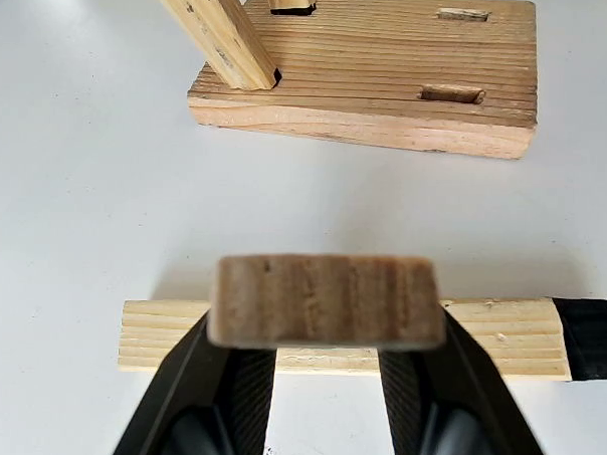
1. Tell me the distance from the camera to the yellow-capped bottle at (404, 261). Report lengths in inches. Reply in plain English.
No yellow-capped bottle in view, so I can't say.
2. Could you work out the distance between point (22, 377) and point (384, 76) in inches? Reply in plain English.
Around 11.1 inches, point to point.
3. Which is farther away in this picture, point (254, 78) or point (344, 453)? Reply in plain English.
Looks like point (254, 78).
4. Along the viewing direction, how far away is the short crossbar at (327, 299) in inches? Reply in plain English.
I'd estimate 2.3 inches.
